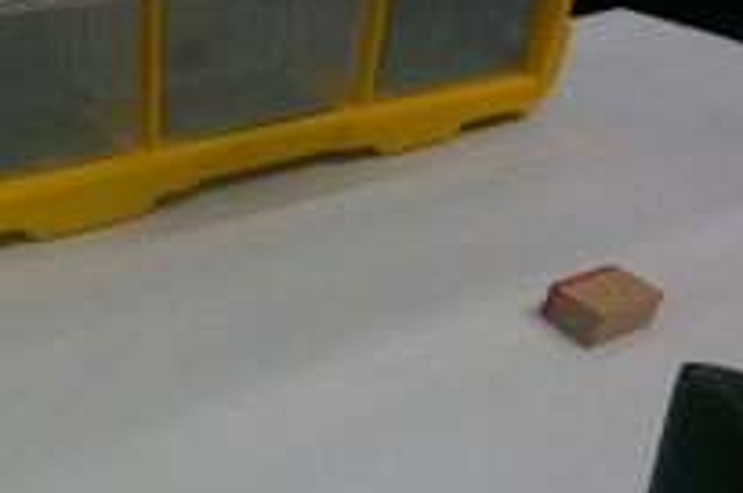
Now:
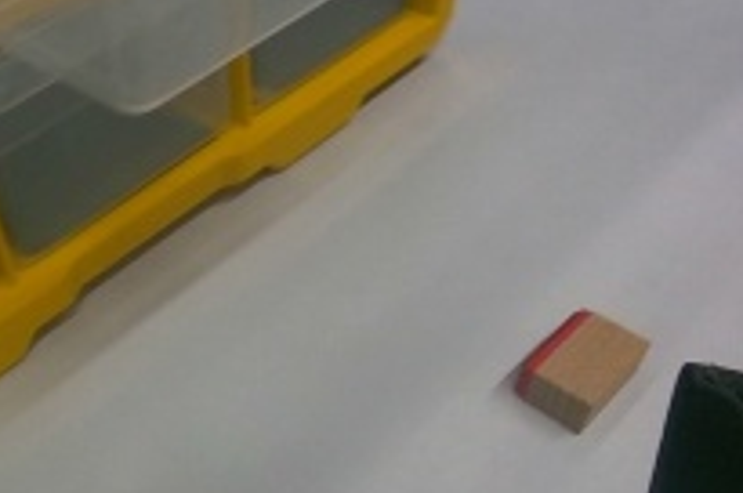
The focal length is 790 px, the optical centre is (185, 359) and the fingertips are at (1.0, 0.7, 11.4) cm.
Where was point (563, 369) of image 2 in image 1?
[585, 292]
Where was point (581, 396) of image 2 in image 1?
[596, 309]
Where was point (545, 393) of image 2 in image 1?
[566, 309]
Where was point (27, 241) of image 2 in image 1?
[172, 126]
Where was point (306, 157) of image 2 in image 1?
[404, 153]
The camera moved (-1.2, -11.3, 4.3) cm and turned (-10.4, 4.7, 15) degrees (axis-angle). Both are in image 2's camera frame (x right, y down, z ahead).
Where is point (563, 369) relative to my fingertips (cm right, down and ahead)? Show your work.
Match in image 1: (585, 292)
Lens distortion: small
Without the rotation = (585, 292) rotated by (10.4, -4.7, -15) degrees = (473, 55)
Disparity in y = 55 - 369 = -314 px
Pixels from centre = 55 - 359 = -304 px
Depth = (focal length * move down - pixels from centre * move ahead) / disparity = (790 * (-11.3) - (-304) * 4.3) / (-314) = (-8927 - (-1307.2)) / (-314) = -7619.8 / (-314) = 24.3 cm
Right of the camera = (x - centre x) * depth / focal length = (563 - 185) * 24.3 / 790 = 11.6 cm
Down from the camera = (y - centre y) * depth / focal length = (369 - 359) * 24.3 / 790 = 0.3 cm
From the fingertips = (right, down, depth) - fingertips = (11.6, 0.3, 24.3) - (1.0, 0.7, 11.4) = (10.6, -0.4, 12.9) cm
Would closing now pinch that exact spot? no
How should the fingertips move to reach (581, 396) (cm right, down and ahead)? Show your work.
Match in image 1: (596, 309)
Lens distortion: small
Without the rotation = (596, 309) rotated by (10.4, -4.7, -15) degrees = (487, 70)
Disparity in y = 70 - 396 = -326 px
Pixels from centre = 70 - 359 = -289 px
Depth = (focal length * move down - pixels from centre * move ahead) / disparity = (790 * (-11.3) - (-289) * 4.3) / (-326) = (-8927 - (-1242.7)) / (-326) = -7684.3 / (-326) = 23.6 cm
Right of the camera = (x - centre x) * depth / focal length = (581 - 185) * 23.6 / 790 = 11.8 cm
Down from the camera = (y - centre y) * depth / focal length = (396 - 359) * 23.6 / 790 = 1.1 cm
From the fingertips = (right, down, depth) - fingertips = (11.8, 1.1, 23.6) - (1.0, 0.7, 11.4) = (10.8, 0.4, 12.2) cm
Would closing now pinch that exact spot? no
